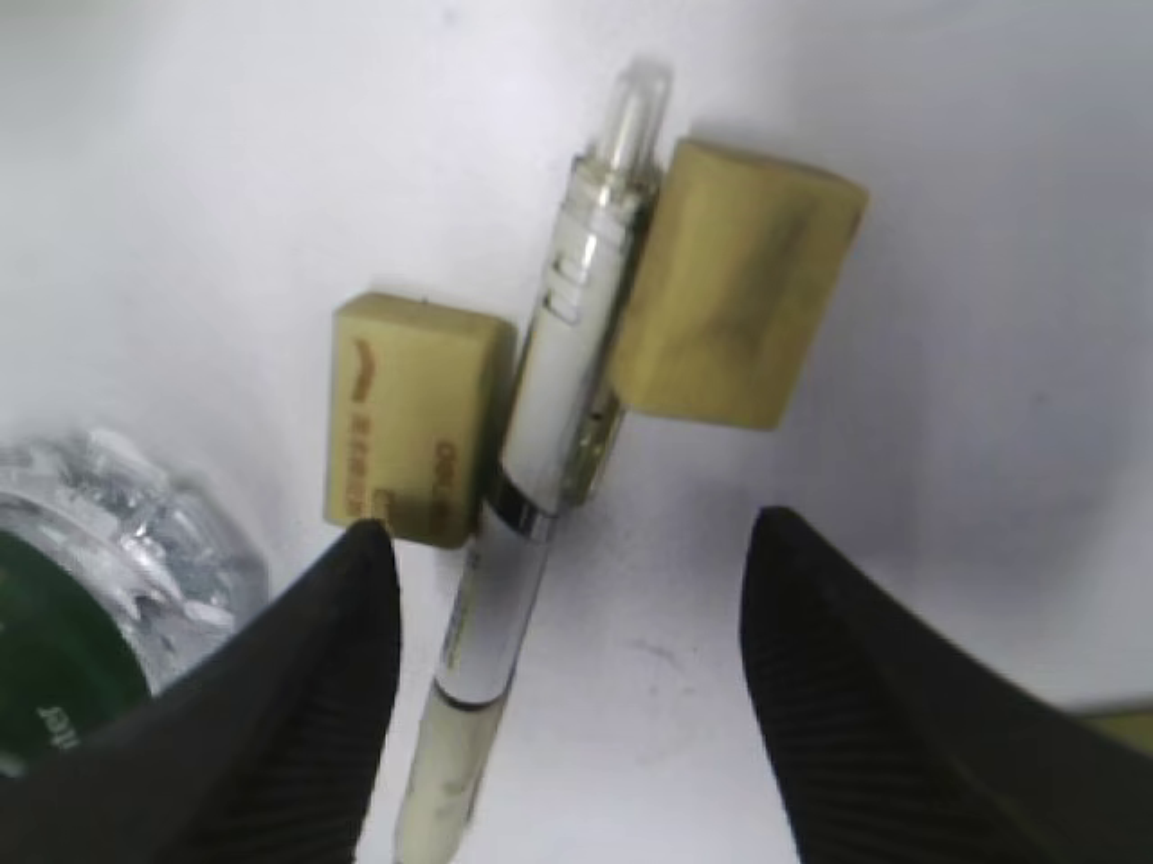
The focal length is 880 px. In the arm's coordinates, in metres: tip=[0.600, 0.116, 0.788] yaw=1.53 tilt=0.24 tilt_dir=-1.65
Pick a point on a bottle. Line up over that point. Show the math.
Bottle: pixel (72, 596)
Where the gripper would land: (592, 532)
Offset right in the image ≈ -0.061 m
Offset up in the image ≈ 0.003 m
Image right, in the arm's axes = (cos(yaw), sin(yaw)) = (cos(1.53), sin(1.53)) = (0.041, 0.999)
Image up, in the arm's axes = (-sin(yaw), cos(yaw)) = (-0.999, 0.041)
Move = offset right * image right + offset up * image up = -0.061 * (0.041, 0.999) + 0.003 * (-0.999, 0.041) = (-0.005, -0.061) m
Goal = tip + move = (0.600, 0.116) + (-0.005, -0.061) = (0.595, 0.055) m
Distance to move = sqrt((-0.005)^2 + (-0.061)^2) = 0.061 m
Lined up before the move (within 0.02 m)? 0.061 >= 0.02, so no
